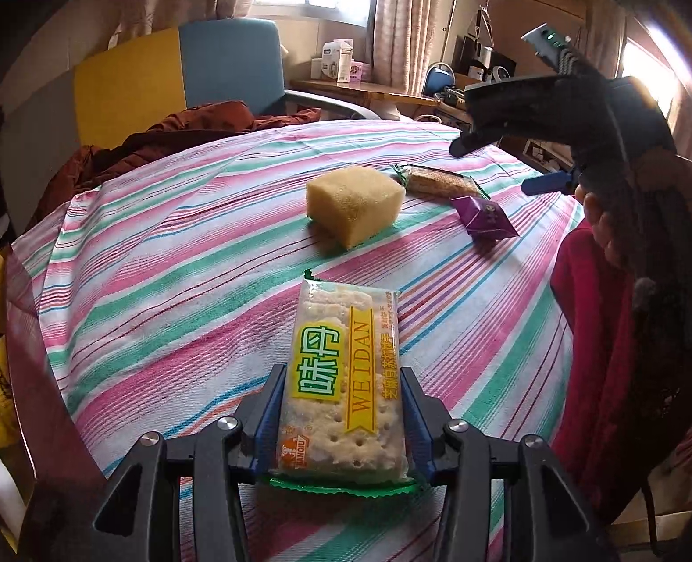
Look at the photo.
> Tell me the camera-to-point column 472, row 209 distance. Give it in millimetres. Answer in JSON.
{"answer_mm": 222}
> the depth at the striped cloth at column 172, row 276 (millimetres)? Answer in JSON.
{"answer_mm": 155}
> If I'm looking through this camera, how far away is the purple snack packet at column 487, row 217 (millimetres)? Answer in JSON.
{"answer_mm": 211}
